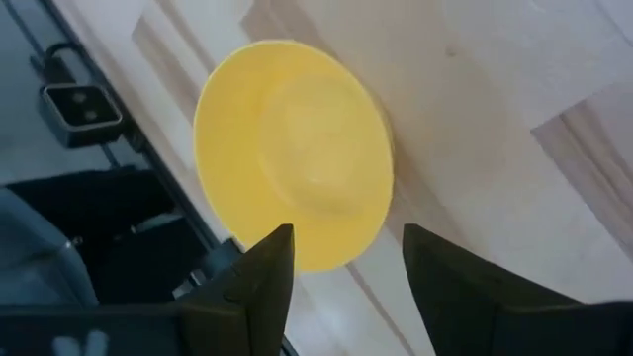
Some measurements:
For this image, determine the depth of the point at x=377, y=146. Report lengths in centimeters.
18.0 centimeters.

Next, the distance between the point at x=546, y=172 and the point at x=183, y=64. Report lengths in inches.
9.7 inches.

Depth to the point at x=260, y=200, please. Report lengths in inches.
8.0 inches.

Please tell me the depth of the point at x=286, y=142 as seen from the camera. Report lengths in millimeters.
205 millimeters.

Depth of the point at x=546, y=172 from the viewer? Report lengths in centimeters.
15.2 centimeters.

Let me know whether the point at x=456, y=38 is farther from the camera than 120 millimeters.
Yep.

